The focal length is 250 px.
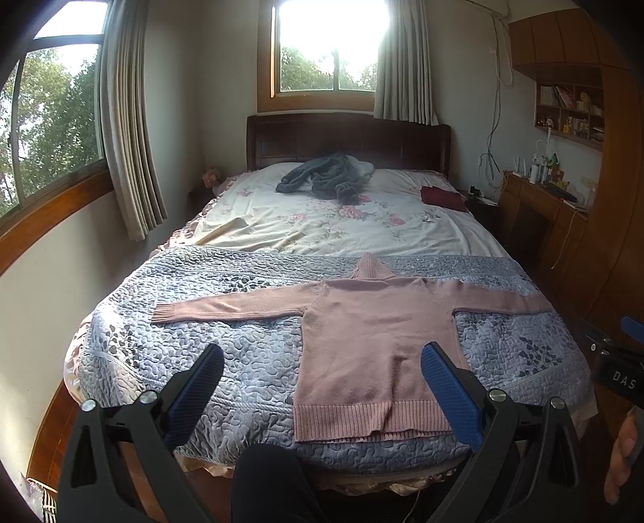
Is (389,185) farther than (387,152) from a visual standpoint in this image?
No

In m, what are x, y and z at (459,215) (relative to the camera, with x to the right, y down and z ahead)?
(0.878, -0.373, 1.382)

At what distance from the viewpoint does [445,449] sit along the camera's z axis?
37.6cm

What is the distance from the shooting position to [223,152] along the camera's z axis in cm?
211.0

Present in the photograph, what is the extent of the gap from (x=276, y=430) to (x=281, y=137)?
7.113ft

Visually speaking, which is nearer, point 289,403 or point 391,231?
point 289,403

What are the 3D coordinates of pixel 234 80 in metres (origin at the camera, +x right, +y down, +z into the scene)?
(-0.838, -1.842, 1.705)

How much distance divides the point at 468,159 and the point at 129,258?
2978 mm

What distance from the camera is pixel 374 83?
172.3cm

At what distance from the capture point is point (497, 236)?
2.076 meters

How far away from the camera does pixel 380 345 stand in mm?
609

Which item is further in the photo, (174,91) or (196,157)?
(196,157)

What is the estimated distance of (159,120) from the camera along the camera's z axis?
1324 millimetres

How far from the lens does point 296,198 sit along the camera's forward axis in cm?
150.3

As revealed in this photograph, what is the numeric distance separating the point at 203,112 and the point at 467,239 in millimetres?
2540

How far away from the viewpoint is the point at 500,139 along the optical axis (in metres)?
1.742

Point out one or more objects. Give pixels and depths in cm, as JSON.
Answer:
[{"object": "grey-blue quilt", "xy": [230, 353], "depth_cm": 57.7}, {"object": "dark-clothed leg", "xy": [274, 483], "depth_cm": 29.9}, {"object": "pink knitted sweater", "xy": [374, 342], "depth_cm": 62.3}]

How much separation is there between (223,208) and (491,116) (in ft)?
8.404
